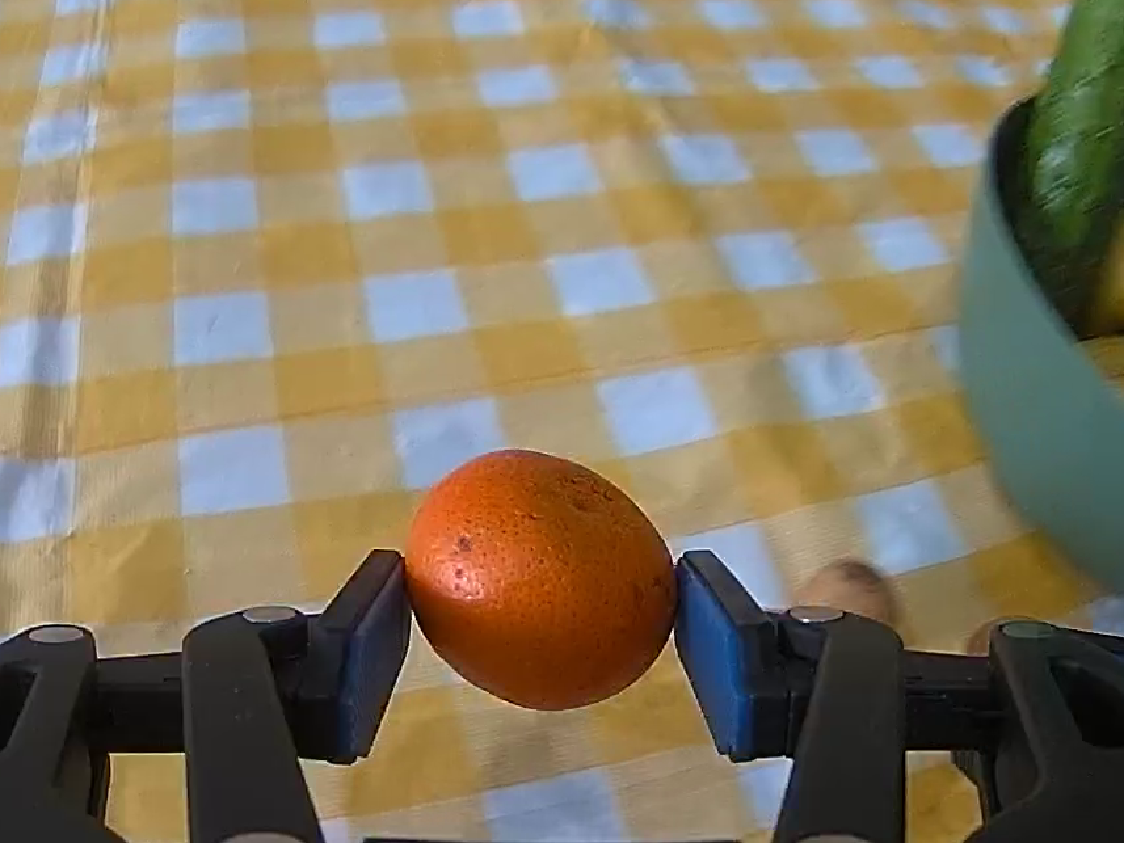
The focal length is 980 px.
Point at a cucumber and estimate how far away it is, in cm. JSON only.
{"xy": [1082, 126], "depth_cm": 27.0}
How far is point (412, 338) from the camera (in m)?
0.299
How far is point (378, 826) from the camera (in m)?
0.203
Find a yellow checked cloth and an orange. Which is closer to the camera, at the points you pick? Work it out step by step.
Yellow checked cloth: pixel (105, 291), depth ≈ 29.7 cm
Orange: pixel (543, 581), depth ≈ 13.1 cm
Comparison: 13.1 < 29.7
Closer: orange
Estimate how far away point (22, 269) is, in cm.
29.9
